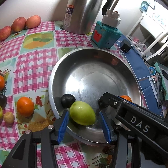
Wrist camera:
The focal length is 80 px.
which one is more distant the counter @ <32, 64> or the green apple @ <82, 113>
counter
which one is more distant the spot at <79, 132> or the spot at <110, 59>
spot at <110, 59>
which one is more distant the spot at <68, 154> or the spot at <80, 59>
spot at <80, 59>
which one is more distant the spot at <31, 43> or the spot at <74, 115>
spot at <31, 43>
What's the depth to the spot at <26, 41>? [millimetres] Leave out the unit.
194
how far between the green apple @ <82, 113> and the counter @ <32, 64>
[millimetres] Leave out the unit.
170
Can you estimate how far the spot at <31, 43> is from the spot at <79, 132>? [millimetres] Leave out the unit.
286
